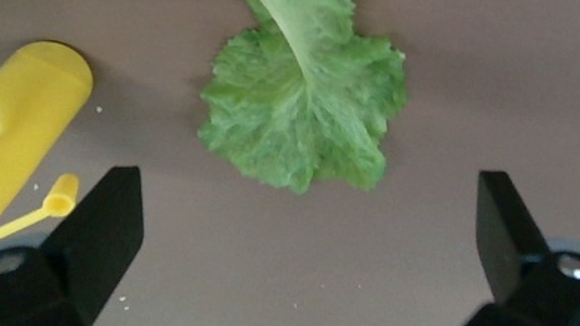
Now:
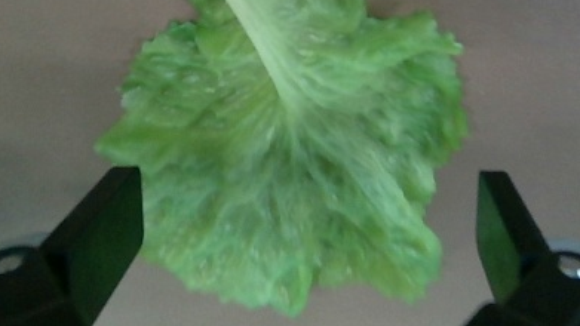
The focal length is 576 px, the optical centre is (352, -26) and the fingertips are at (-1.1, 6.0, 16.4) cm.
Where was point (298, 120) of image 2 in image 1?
[312, 89]
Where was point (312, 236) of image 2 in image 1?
[314, 151]
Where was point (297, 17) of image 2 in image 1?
[316, 37]
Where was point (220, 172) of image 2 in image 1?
[268, 113]
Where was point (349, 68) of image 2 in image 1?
[342, 66]
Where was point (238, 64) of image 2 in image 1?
[281, 58]
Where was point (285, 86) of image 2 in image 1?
[307, 72]
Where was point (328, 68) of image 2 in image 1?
[330, 65]
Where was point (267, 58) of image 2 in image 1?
[299, 57]
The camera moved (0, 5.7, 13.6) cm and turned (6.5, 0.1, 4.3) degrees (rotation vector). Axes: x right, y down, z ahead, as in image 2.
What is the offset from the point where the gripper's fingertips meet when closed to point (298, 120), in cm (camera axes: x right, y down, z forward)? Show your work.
Match in image 1: (312, 89)
Lens distortion: small
Without the rotation = (312, 89) rotated by (-6.5, -0.1, -4.3) degrees = (321, 162)
Shift in y = 162 - 120 = 42 px
Pixels from centre = 162 - (-26) = 188 px
Depth = (focal length * move down - pixels from centre * move ahead) / shift = (576 * 5.7 - 188 * 13.6) / 42 = (3283.2 - 2556.8) / 42 = 726.4 / 42 = 17.3 cm
Right of the camera = (x - centre x) * depth / focal length = (298 - 352) * 17.3 / 576 = -1.6 cm
Down from the camera = (y - centre y) * depth / focal length = (120 - (-26)) * 17.3 / 576 = 4.4 cm
From the fingertips = (right, down, depth) - fingertips = (-1.6, 4.4, 17.3) - (-1.1, 6.0, 16.4) = (-0.5, -1.6, 0.9) cm
Would closing now pinch that exact spot? maybe
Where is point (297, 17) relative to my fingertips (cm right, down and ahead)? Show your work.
Match in image 1: (316, 37)
Lens distortion: small
Without the rotation = (316, 37) rotated by (-6.5, -0.1, -4.3) degrees = (322, 107)
Shift in y = 107 - 17 = 90 px
Pixels from centre = 107 - (-26) = 133 px
Depth = (focal length * move down - pixels from centre * move ahead) / shift = (576 * 5.7 - 133 * 13.6) / 90 = (3283.2 - 1808.8) / 90 = 1474.4 / 90 = 16.4 cm
Right of the camera = (x - centre x) * depth / focal length = (297 - 352) * 16.4 / 576 = -1.6 cm
Down from the camera = (y - centre y) * depth / focal length = (17 - (-26)) * 16.4 / 576 = 1.2 cm
From the fingertips = (right, down, depth) - fingertips = (-1.6, 1.2, 16.4) - (-1.1, 6.0, 16.4) = (-0.5, -4.8, 0.0) cm
Would closing now pinch that exact spot? no
